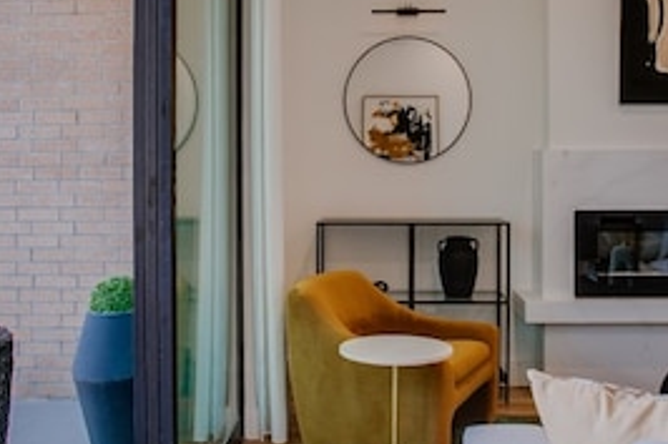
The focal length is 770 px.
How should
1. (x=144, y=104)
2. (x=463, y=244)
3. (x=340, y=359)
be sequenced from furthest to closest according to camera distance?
(x=463, y=244) > (x=340, y=359) > (x=144, y=104)

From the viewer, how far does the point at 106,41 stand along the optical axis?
3828mm

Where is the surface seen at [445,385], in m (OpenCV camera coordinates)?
(0.43, 0.61, 2.89)

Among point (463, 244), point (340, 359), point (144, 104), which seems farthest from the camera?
point (463, 244)

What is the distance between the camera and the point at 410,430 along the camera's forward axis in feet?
9.55

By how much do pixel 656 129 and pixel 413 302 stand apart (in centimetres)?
154

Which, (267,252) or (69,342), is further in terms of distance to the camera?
(69,342)

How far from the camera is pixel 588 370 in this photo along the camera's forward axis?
3.81 meters

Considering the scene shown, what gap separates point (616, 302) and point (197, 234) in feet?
7.05

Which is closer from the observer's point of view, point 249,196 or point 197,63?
point 197,63

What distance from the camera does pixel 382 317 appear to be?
11.4ft

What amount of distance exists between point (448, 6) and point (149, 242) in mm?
2355

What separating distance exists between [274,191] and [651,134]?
197 cm

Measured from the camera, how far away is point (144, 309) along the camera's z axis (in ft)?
7.84

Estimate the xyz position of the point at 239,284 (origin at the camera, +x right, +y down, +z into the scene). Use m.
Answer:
(-0.40, 0.27, 3.43)

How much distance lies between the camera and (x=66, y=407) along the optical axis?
389 cm

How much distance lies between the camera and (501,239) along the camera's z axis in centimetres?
394

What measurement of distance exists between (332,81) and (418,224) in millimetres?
904

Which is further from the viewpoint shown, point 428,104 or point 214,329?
point 428,104

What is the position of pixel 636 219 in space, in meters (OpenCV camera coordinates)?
(1.55, -0.01, 3.79)

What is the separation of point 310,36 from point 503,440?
2862 mm

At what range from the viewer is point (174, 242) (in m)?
2.41

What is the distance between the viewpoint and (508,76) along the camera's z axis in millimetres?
4030
